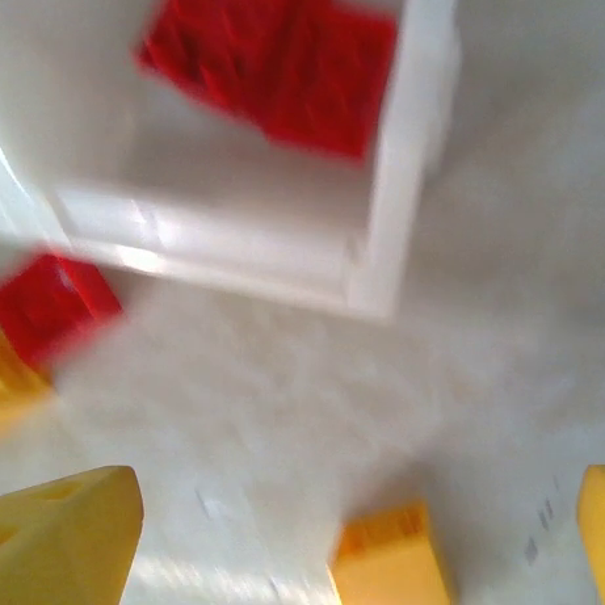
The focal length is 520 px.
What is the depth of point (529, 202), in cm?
18.2
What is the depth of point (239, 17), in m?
0.148
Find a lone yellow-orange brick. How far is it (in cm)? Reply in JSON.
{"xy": [390, 559], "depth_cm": 15.1}
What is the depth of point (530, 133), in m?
0.183
